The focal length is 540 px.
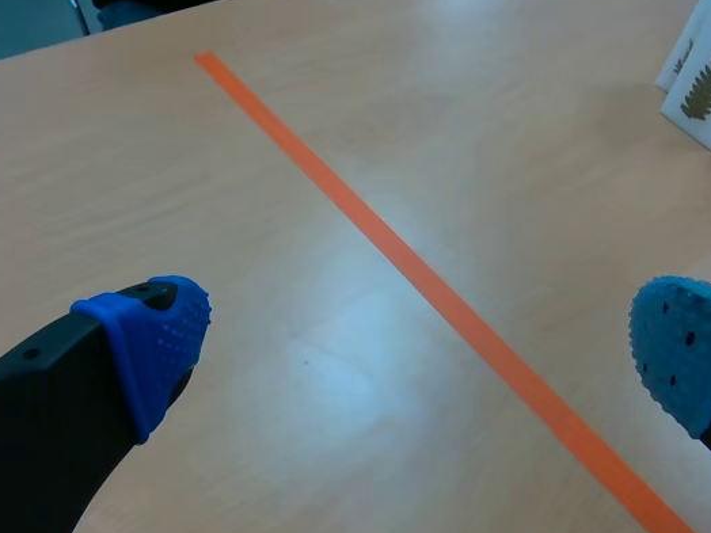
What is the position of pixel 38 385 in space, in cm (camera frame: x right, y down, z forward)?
(-4.3, 1.6, 7.3)

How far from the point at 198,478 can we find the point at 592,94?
454mm

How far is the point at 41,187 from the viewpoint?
407 millimetres

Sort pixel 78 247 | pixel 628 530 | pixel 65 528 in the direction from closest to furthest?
pixel 65 528
pixel 628 530
pixel 78 247

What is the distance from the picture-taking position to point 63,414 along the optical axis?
7.7cm

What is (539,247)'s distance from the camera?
0.38 metres

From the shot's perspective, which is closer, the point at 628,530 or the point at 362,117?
the point at 628,530

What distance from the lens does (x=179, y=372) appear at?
4.08 inches

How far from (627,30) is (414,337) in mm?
445

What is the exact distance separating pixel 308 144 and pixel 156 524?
0.29 metres

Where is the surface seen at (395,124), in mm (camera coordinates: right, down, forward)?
(34, -121, 456)

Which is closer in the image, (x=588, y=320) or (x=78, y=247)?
(x=588, y=320)

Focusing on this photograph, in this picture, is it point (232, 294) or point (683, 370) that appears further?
point (232, 294)

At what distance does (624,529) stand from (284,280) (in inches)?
9.59

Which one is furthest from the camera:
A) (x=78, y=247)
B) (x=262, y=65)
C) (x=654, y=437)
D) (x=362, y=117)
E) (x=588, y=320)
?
(x=262, y=65)

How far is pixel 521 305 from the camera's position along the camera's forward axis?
0.35 metres

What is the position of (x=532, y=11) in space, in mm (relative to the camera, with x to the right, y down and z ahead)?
(192, -277, 572)

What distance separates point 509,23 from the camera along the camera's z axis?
55.5 centimetres

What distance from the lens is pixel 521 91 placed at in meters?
0.49

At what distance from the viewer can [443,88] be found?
0.49m

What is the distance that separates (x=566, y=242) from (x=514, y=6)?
1.098 ft

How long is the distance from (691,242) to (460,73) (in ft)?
0.82

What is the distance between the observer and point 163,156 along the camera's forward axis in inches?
16.83
